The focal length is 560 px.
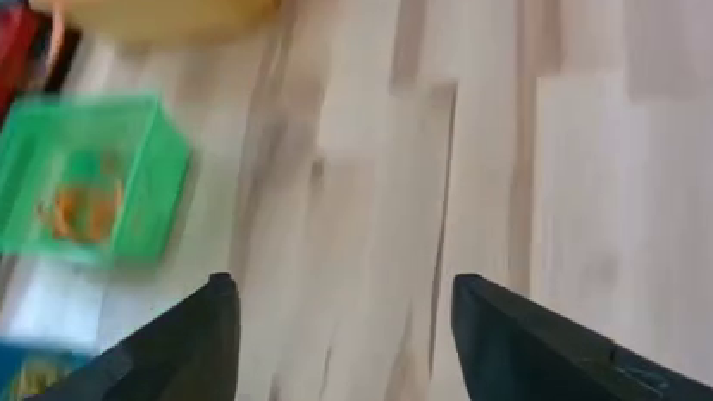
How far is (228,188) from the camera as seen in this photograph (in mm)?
370

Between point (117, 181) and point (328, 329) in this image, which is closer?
point (328, 329)

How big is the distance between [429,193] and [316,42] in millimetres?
148

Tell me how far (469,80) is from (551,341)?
276 mm

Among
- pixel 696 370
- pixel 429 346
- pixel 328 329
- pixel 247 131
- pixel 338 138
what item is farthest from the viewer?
pixel 247 131

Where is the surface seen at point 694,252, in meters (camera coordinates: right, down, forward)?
(0.148, 0.023, 0.261)

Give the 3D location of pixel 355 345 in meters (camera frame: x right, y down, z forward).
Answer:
(-0.001, 0.077, 0.298)

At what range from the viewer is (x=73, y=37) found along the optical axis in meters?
0.502

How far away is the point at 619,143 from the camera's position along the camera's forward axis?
29.2 cm

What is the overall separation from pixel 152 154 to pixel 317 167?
0.105m

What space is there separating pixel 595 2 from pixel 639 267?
0.154 meters

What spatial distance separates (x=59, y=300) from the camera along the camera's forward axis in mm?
387

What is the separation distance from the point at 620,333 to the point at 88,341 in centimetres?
31.8

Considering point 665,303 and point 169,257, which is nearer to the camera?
point 665,303

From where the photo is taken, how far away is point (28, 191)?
1.329 ft

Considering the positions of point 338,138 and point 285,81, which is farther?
point 285,81

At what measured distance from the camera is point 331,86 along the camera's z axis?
37.2 centimetres

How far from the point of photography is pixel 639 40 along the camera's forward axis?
1.014 ft

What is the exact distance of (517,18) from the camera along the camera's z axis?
341 millimetres

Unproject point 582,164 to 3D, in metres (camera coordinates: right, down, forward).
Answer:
(0.113, -0.018, 0.293)

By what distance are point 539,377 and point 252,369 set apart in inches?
10.27

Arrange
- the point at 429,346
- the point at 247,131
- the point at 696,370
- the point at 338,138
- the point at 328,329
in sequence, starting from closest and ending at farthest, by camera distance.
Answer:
the point at 696,370, the point at 429,346, the point at 328,329, the point at 338,138, the point at 247,131

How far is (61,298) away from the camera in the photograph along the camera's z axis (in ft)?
1.270
